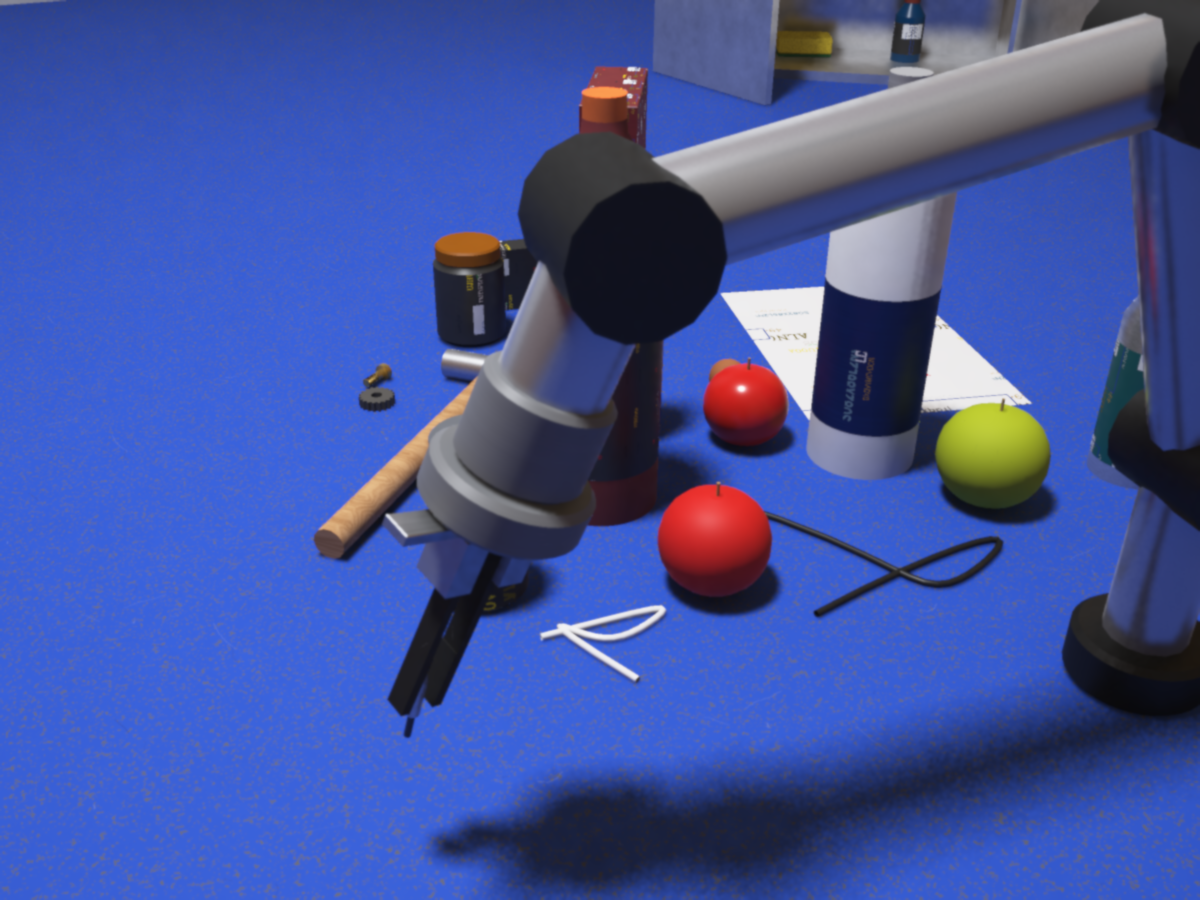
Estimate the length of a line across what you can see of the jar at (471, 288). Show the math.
Real size ~ 6.6 cm
Endpoints: (435, 291), (504, 287)
Size in pixels = sqrt((504 - 435)**2 + (291 - 287)**2) = 69 px
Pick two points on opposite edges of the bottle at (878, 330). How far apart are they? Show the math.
Real size ~ 8.5 cm
Endpoints: (820, 321), (932, 340)
Size in pixels = sqrt((932 - 820)**2 + (340 - 321)**2) = 114 px
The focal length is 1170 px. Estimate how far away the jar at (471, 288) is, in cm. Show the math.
Depth = focal length * real size / size in pixels = 1170 * 6.6 / 69 = 111.9 cm
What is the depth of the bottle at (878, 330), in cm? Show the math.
Depth = focal length * real size / size in pixels = 1170 * 8.5 / 114 = 87.2 cm
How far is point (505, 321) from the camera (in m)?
1.17
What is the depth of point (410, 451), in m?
0.93
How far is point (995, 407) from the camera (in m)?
0.89
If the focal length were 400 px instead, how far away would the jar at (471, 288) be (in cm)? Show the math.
Depth = focal length * real size / size in pixels = 400 * 6.6 / 69 = 38.3 cm
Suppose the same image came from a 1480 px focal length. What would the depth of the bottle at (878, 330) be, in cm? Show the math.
Depth = focal length * real size / size in pixels = 1480 * 8.5 / 114 = 110.4 cm
